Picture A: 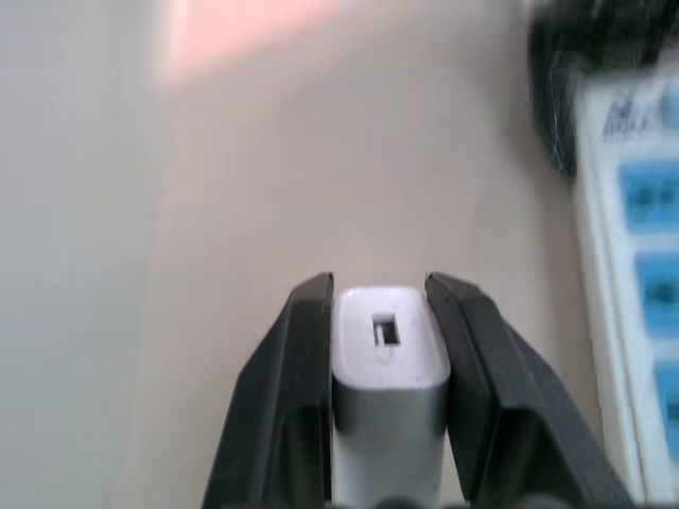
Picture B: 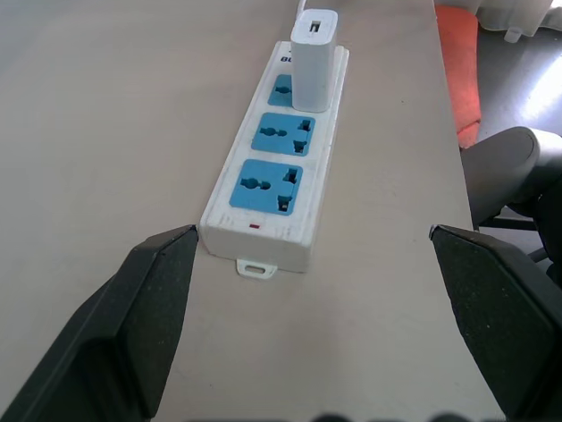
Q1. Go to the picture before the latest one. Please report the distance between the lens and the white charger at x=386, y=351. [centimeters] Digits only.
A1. 7.5

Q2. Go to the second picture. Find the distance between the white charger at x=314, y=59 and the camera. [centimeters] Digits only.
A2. 19.3

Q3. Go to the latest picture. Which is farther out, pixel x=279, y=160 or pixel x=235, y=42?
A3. pixel x=235, y=42

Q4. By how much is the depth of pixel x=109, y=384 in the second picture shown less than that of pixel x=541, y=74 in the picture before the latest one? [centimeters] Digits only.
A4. 13.7

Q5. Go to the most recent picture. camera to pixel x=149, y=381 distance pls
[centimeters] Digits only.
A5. 6.8

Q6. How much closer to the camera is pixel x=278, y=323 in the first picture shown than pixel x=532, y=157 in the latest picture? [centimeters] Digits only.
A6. 28.4

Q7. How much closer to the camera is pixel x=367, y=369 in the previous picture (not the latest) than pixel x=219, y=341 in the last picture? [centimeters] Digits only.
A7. 10.0

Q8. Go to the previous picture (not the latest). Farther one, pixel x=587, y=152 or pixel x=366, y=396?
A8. pixel x=587, y=152

